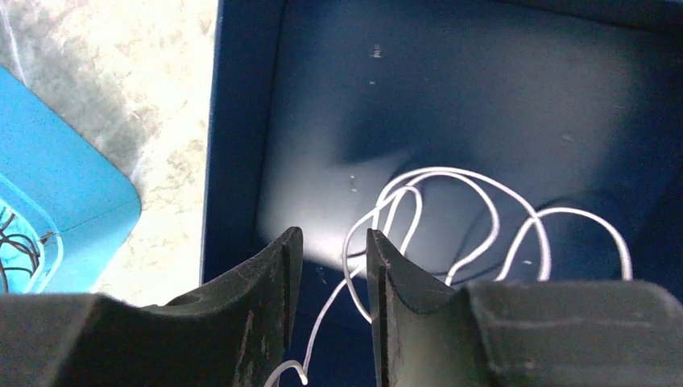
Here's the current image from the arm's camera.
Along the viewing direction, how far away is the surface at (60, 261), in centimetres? around 17.3 centimetres
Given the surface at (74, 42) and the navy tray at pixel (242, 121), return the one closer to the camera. the navy tray at pixel (242, 121)
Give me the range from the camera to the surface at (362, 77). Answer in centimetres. around 16.3 centimetres
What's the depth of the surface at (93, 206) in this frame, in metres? around 0.185 metres
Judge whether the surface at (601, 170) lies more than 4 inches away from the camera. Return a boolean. true
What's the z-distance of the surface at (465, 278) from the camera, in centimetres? around 18.5 centimetres
